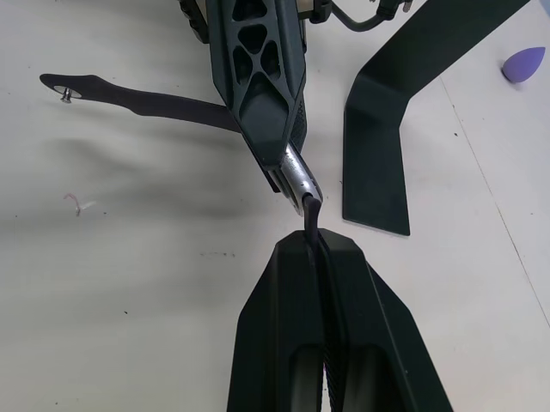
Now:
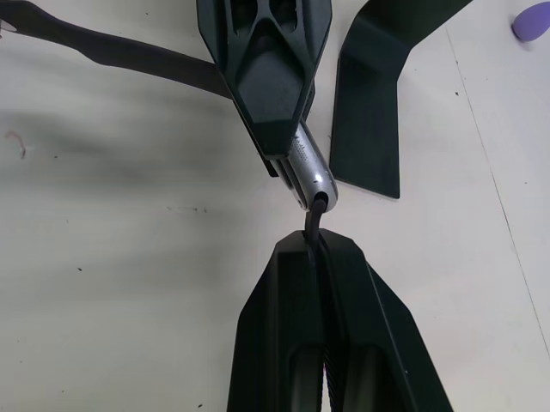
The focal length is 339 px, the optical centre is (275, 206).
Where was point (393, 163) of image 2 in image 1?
[401, 203]
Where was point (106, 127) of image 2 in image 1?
[146, 184]
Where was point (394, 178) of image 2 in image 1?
[403, 216]
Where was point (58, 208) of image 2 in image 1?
[107, 256]
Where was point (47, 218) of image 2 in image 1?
[98, 266]
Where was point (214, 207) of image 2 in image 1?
[240, 251]
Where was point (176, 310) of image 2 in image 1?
[210, 347]
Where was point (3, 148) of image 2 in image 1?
[62, 207]
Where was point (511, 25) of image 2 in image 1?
[501, 69]
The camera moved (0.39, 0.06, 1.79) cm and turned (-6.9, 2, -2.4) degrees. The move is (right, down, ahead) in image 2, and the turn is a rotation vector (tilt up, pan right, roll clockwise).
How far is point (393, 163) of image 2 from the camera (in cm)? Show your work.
Match in image 1: (401, 203)
Lens distortion: small
Corrected for the turn = (401, 203) rotated by (6.9, -2, 2.4) degrees = (389, 167)
Parallax in x = 389 - 393 = -4 px, too small to triangulate
Depth ≈ 22.0 cm
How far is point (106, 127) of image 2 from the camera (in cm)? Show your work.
Match in image 1: (146, 184)
Lens distortion: small
Corrected for the turn = (146, 184) rotated by (6.9, -2, 2.4) degrees = (132, 136)
Parallax in x = 132 - 106 = 26 px
Pixels from centre = 132 - 275 = -143 px
Depth = (focal length * move right - pixels from centre * move ahead) / parallax = (339 * 0.39 - (-143) * 1.79) / 26 = (132.21 - (-255.97)) / 26 = 388.18 / 26 = 14.9 cm
